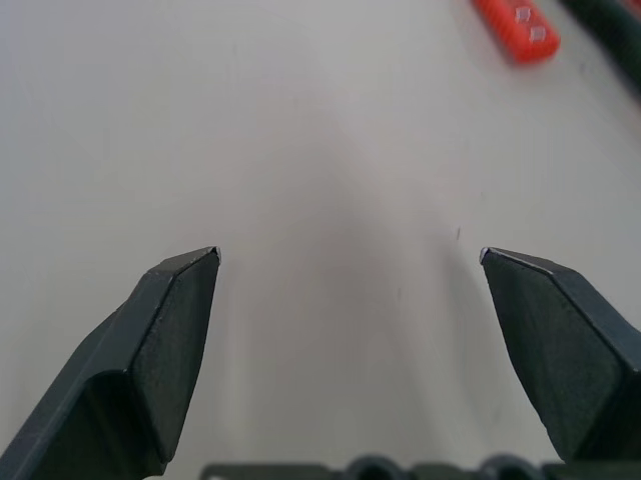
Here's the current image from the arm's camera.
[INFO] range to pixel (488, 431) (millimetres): 96
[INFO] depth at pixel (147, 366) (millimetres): 62
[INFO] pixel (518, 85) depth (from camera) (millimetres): 148
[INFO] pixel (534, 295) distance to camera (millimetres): 80
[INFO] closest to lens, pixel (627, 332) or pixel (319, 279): pixel (627, 332)
